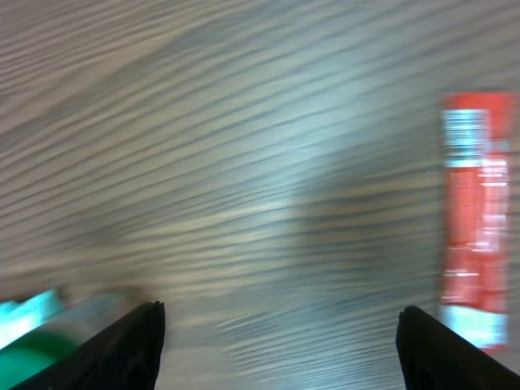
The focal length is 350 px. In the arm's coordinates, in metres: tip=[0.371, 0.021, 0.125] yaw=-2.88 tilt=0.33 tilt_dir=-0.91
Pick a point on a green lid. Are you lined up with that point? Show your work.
Green lid: at (41, 348)
Spot straight below the gripper: (311, 224)
Gap right in the picture ≈ -0.126 m
Gap up in the picture ≈ -0.050 m
Picture right, in the arm's axes = (cos(yaw), sin(yaw)) = (cos(-2.88), sin(-2.88)) = (-0.966, -0.259)
Picture up, in the arm's axes = (-sin(yaw), cos(yaw)) = (0.259, -0.966)
Move = gap right × picture right + gap up × picture up = -0.126 × (-0.966, -0.259) + (-0.050) × (0.259, -0.966) = (0.109, 0.081) m
Target = tip + move = (0.371, 0.021) + (0.109, 0.081) = (0.480, 0.102) m
Length of the move = √(0.109² + 0.081²) = 0.136 m
Lined up (within 0.02 m)? 0.136 ≥ 0.02, so no
